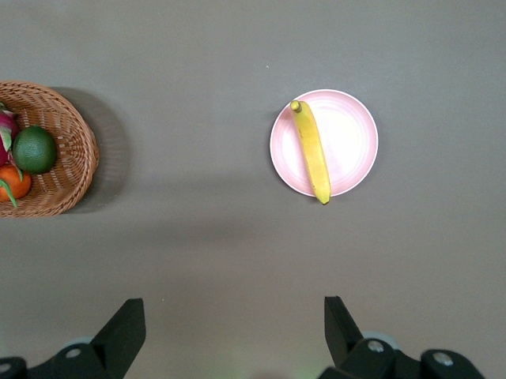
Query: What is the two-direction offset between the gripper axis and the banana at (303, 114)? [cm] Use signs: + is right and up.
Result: +9.4, +14.5
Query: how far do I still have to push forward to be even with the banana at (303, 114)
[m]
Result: 0.361
